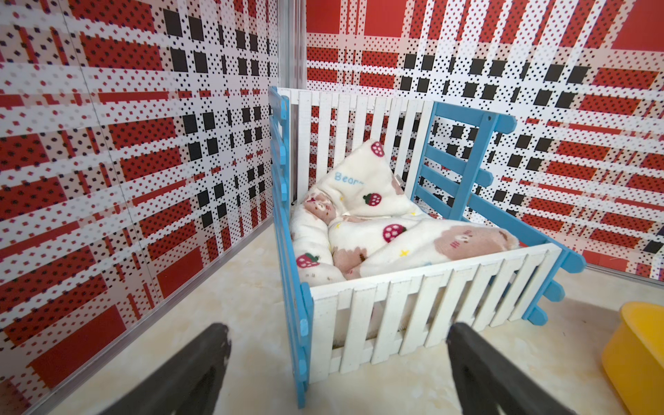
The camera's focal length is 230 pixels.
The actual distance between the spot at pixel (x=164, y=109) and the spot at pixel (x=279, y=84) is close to 24.2 cm.
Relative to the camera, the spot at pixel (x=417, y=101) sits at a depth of 40.4 cm.
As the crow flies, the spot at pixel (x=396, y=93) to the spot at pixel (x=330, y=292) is 39.8 cm.
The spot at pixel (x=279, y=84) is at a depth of 46.1 cm.
